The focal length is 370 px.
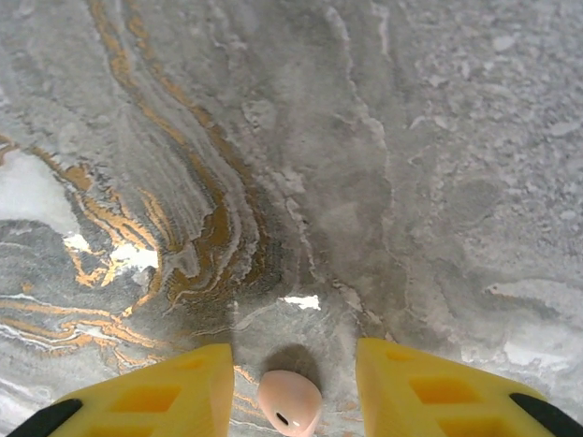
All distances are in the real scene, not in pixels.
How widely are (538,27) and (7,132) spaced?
106mm

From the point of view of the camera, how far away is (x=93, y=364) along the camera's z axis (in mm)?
97

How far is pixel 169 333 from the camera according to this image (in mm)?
93

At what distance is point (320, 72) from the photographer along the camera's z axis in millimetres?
71

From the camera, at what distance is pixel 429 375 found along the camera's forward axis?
0.071 meters

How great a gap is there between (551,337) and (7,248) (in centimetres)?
13.8

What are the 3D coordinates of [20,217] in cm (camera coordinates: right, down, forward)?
(-6.1, 0.0, 8.1)

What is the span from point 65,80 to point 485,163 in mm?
87

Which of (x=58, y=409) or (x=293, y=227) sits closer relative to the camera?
(x=58, y=409)

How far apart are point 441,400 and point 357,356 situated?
0.024m

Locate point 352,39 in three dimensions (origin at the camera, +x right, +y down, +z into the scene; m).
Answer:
(0.011, -0.034, 0.069)

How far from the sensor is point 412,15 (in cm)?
6.7

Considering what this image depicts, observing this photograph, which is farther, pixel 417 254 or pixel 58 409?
pixel 417 254

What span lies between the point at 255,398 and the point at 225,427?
17 millimetres

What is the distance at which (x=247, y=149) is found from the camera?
7.6cm

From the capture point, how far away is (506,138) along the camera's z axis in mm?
76

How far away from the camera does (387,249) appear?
0.086 m

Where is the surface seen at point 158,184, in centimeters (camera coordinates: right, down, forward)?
(-2.9, -0.7, 7.9)

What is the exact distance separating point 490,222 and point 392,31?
0.047 meters

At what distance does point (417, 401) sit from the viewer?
61 millimetres

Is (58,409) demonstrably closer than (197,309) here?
Yes
